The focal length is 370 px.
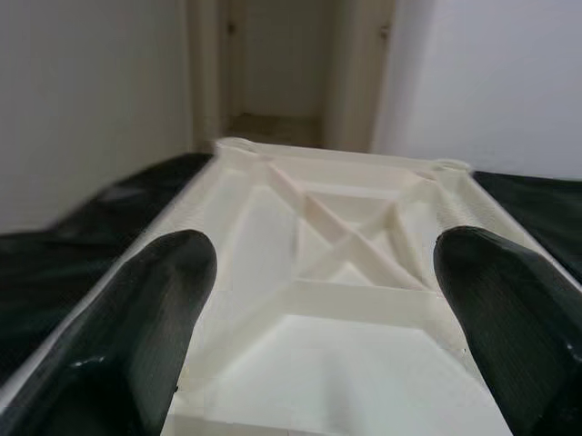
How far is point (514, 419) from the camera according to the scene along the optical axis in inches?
2.67

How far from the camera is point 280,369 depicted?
0.212m

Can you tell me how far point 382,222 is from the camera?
36.8 cm

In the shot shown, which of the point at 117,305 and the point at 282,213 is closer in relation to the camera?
the point at 117,305

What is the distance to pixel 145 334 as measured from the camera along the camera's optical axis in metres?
0.061

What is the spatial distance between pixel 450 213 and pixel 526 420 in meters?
0.331

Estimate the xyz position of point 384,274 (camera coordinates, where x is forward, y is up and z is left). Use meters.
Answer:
(0.297, -0.046, -0.069)

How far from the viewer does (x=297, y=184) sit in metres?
0.421

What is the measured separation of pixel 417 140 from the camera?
0.565 meters

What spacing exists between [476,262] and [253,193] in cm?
34.2

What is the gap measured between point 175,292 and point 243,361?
6.13 inches

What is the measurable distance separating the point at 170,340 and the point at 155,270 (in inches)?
0.54

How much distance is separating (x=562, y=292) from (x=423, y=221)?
1.036 ft

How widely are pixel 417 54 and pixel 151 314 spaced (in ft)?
1.786

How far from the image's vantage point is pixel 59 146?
83.2 cm

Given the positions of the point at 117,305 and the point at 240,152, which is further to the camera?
the point at 240,152

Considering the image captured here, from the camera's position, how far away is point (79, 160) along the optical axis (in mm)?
856

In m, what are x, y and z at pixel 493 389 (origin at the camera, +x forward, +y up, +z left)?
(0.074, -0.034, -0.039)

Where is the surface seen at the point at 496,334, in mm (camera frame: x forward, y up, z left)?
(74, -23, -39)

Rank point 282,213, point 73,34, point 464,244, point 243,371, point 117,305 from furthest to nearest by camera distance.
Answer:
point 73,34 → point 282,213 → point 243,371 → point 464,244 → point 117,305

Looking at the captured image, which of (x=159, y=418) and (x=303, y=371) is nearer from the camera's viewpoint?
(x=159, y=418)

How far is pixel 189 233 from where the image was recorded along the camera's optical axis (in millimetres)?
95

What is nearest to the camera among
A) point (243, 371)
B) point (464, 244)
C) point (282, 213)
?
point (464, 244)
